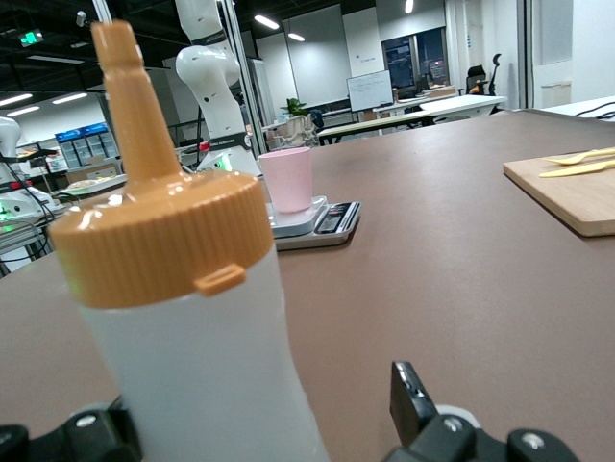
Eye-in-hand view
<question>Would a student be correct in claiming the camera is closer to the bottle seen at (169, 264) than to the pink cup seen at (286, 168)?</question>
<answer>yes</answer>
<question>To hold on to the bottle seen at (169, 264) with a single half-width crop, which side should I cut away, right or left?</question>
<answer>right</answer>
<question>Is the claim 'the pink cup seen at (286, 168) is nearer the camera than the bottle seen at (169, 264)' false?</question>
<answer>yes</answer>
